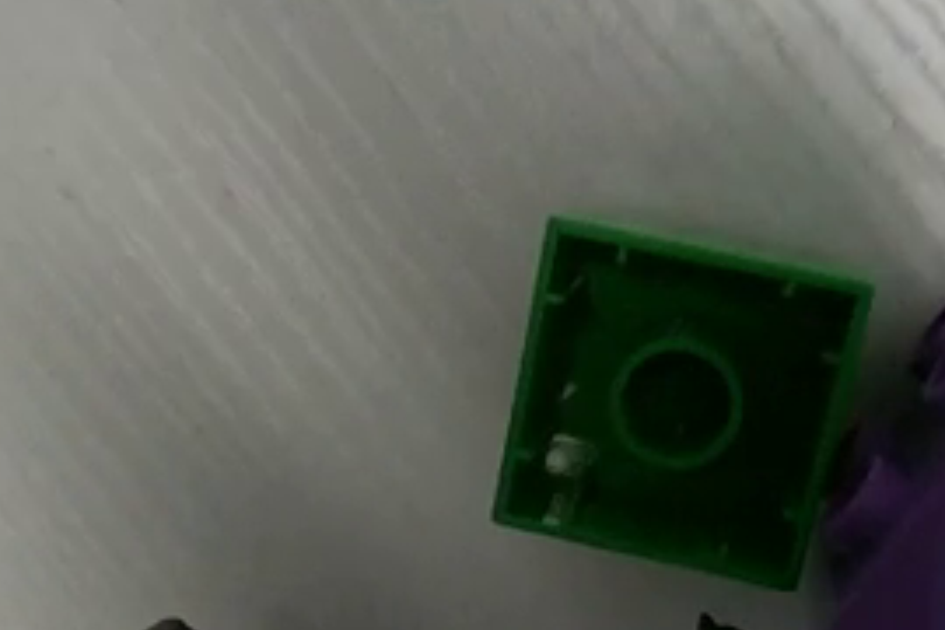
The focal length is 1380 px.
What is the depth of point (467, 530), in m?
0.166
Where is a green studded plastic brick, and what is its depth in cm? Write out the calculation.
Position in the image: (687, 372)
Edge pixels: (521, 370), (839, 438)
Apparent size = sqrt((839 - 521)^2 + (438 - 370)^2) = 325 px
Real size: about 3.1 cm
Distance = focal length * real size / apparent size = 1380 * 3.1 / 325 = 13.2 cm
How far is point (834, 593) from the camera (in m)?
0.142
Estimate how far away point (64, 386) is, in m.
0.170
